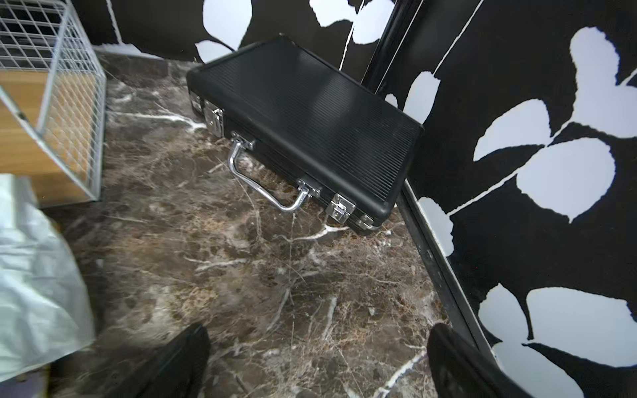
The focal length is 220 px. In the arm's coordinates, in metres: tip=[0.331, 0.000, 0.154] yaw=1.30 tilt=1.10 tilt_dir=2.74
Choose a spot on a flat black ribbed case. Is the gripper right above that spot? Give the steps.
Flat black ribbed case: at (310, 113)
Going straight down, the gripper lands at: (277, 355)
Error right in the image ≈ 0.008 m
Error up in the image ≈ 0.256 m
Image right, in the arm's axes = (cos(yaw), sin(yaw)) = (cos(1.30), sin(1.30)) = (0.267, 0.964)
Image up, in the arm's axes = (-sin(yaw), cos(yaw)) = (-0.964, 0.267)
Move = error right × image right + error up × image up = 0.008 × (0.267, 0.964) + 0.256 × (-0.964, 0.267) = (-0.245, 0.076) m
Goal = tip + move = (0.331, 0.000) + (-0.245, 0.076) = (0.086, 0.076) m
Length of the move = √((-0.245)² + 0.076²) = 0.257 m
Lined up (within 0.02 m)? 0.257 ≥ 0.02, so no
